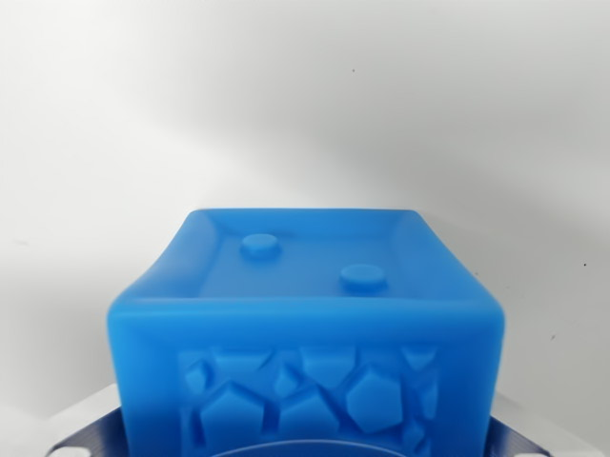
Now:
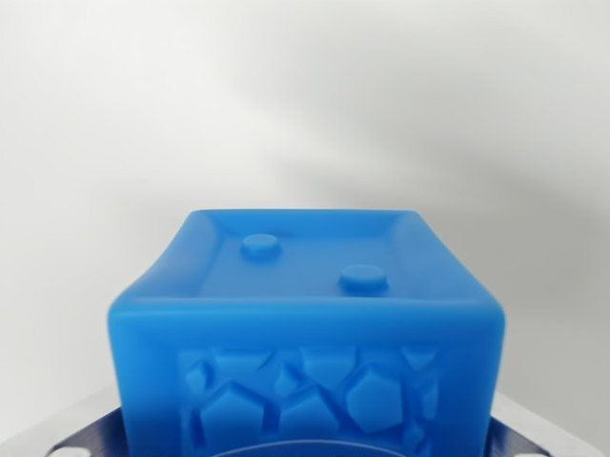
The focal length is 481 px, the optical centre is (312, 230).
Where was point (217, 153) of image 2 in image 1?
[149, 195]
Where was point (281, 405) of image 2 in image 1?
moved
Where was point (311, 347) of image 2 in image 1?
moved
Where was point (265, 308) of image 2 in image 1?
moved
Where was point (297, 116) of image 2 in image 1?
[293, 129]
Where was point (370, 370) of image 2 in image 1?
moved
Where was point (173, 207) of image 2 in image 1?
[75, 286]
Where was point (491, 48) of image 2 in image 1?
out of view
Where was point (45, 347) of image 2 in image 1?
out of view
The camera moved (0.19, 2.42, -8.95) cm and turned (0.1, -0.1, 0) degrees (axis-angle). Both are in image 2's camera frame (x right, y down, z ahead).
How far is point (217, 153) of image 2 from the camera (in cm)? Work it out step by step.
In image 1: (149, 195)
Lens distortion: small
Without the rotation = (149, 195) rotated by (-0.1, 0.1, 0) degrees = (150, 196)
Parallax in x = 150 - 217 = -67 px
Pixels from centre = 150 - 312 = -162 px
Depth = (focal length × move right - pixels from centre × move ahead) / parallax = (481 × 0.19 - (-162) × (-8.95)) / (-67) = (91.39 - 1449.9) / (-67) = -1358.51 / (-67) = 20.3 cm
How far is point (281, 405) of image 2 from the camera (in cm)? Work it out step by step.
In image 1: it moved, so can't triangulate
Estimated depth ≈ 7.3 cm
